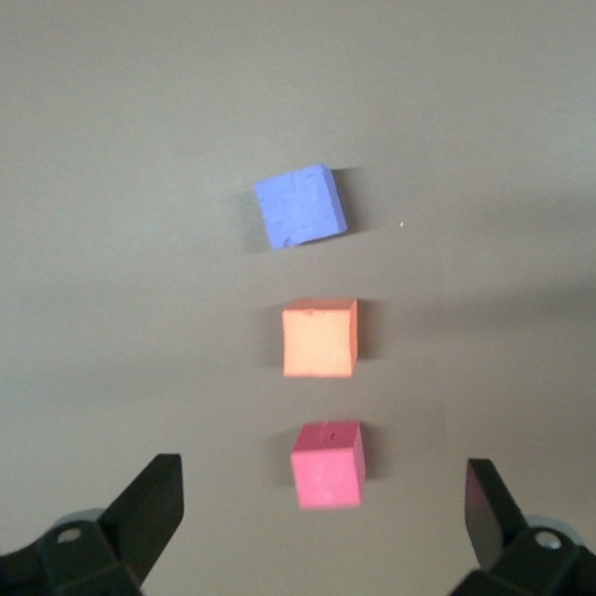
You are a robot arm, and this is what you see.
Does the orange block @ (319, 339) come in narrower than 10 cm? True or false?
True.
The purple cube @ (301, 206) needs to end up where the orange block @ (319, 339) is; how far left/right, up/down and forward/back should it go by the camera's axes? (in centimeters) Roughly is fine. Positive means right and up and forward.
(1, -11, 2)
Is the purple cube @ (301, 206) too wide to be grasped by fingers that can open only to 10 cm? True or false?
False.
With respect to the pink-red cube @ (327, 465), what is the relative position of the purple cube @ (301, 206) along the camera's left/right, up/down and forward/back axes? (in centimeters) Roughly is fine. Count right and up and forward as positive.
(-2, 23, -4)
